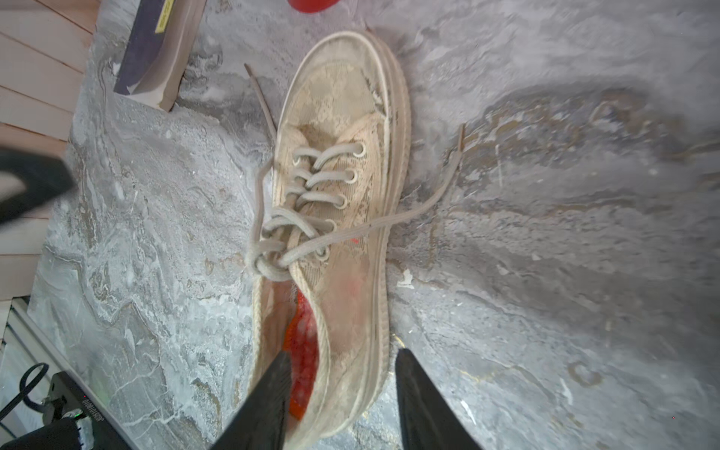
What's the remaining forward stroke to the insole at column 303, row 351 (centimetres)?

Approximately 3.3 centimetres.

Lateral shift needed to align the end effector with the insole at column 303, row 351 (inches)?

From here, 0.9 inches to the left.

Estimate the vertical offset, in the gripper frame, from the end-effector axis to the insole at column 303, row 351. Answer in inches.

Shift 1.4 inches down.

